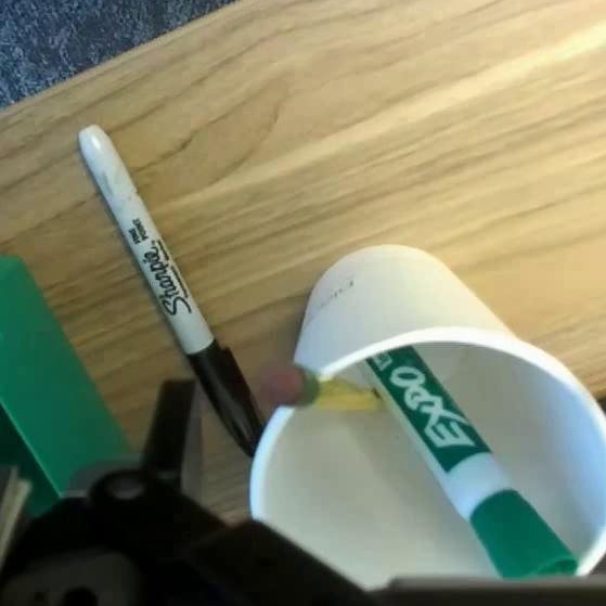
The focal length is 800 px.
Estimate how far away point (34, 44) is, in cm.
101.4
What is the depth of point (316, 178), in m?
0.279
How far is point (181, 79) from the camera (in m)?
0.266
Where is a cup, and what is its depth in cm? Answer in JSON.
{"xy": [347, 494], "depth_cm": 23.3}
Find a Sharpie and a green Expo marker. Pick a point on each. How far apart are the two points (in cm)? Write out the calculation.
Sharpie: pixel (207, 353), depth ≈ 29.5 cm
Green Expo marker: pixel (525, 549), depth ≈ 20.1 cm
Difference in the image plane ≈ 10.0 cm
Depth difference = 29.5 − 20.1 = 9.4 cm
Distance = √(difference in the image plane² + depth difference²) = √(10.0² + 9.4²) = 13.7 cm
